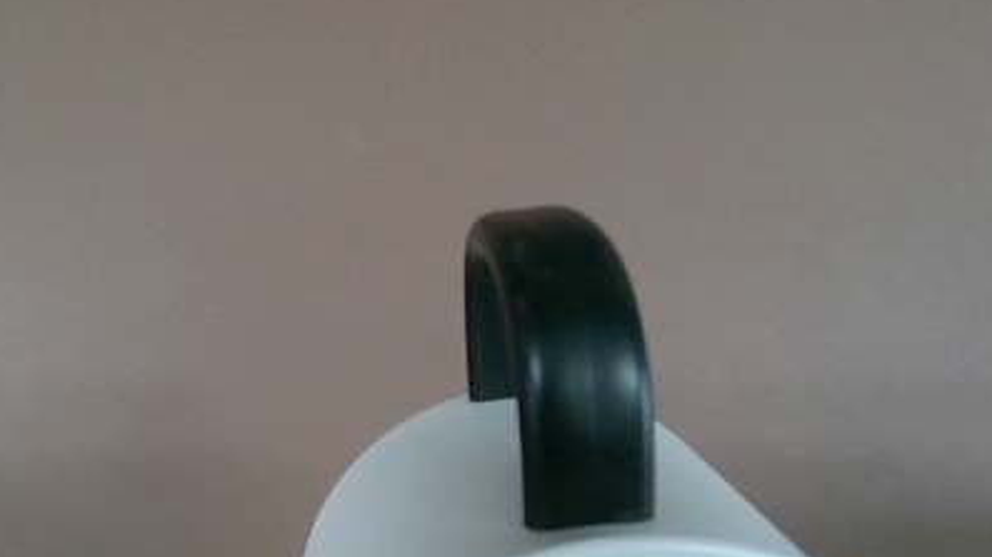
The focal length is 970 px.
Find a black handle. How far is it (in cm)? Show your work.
Pixel: (553, 313)
Opposite edges: (542, 207), (573, 525)
Apparent span = sqrt((573 - 542)^2 + (525 - 207)^2) = 320 px
Real span: about 4.2 cm
Depth = focal length * real span / apparent span = 970 * 4.2 / 320 = 12.7 cm
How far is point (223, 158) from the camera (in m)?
0.408
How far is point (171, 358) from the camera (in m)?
0.407
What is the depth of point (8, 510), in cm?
40.8
